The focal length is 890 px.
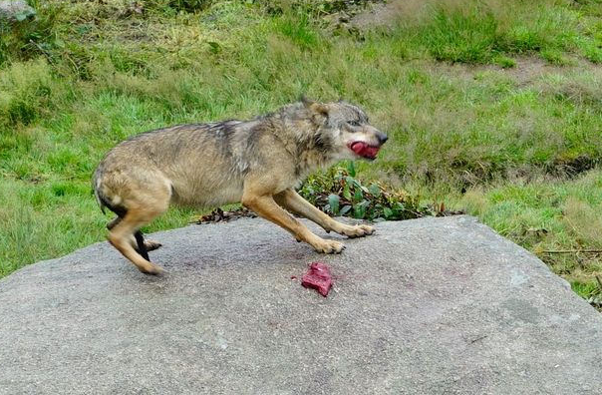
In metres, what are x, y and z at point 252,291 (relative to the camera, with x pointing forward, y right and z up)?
(6.22, -0.34, -0.66)

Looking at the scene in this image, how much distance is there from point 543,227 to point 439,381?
434 centimetres

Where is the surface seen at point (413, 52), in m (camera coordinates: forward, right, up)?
(14.24, 1.79, 2.31)

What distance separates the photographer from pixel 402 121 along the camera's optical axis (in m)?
12.0

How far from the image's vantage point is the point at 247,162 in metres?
6.88

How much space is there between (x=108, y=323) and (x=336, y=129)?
2.27 m

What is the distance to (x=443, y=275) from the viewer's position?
6606 millimetres

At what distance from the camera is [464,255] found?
270 inches

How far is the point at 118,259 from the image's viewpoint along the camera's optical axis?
7.14 m

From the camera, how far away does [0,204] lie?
32.4 feet

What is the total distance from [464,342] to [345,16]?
10616mm

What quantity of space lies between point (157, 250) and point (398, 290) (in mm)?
2057

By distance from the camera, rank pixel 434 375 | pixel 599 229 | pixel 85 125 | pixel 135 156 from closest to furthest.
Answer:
pixel 434 375
pixel 135 156
pixel 599 229
pixel 85 125

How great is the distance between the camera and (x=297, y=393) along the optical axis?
17.7ft

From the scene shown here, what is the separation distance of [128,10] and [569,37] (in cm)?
767

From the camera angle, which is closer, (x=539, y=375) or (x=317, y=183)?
(x=539, y=375)

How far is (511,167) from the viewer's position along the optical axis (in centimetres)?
1138

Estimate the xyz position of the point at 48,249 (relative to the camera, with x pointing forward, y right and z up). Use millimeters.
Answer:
(8665, -2445, -506)

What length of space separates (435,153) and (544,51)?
14.6 ft

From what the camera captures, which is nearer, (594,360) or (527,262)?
(594,360)

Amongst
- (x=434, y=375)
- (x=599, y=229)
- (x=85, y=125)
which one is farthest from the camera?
(x=85, y=125)

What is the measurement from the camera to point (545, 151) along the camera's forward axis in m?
11.7

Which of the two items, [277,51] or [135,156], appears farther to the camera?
[277,51]
